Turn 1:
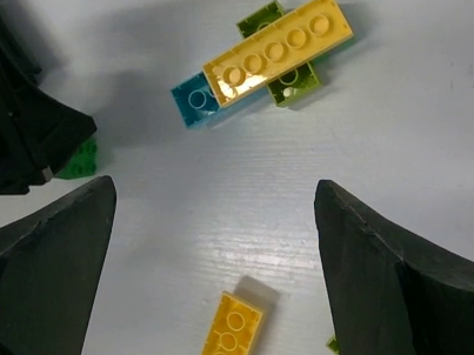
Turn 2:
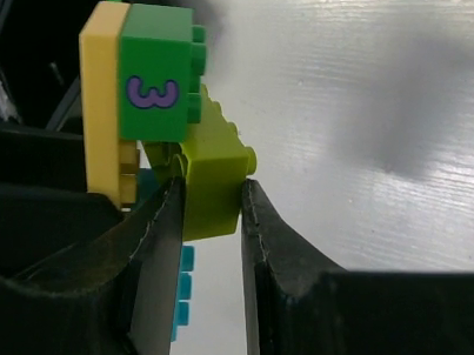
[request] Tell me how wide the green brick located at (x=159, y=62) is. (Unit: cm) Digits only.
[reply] 2.3
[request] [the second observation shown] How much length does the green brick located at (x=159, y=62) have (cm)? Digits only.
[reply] 4.2
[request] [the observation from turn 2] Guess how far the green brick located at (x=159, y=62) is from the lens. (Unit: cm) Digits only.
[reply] 12.6
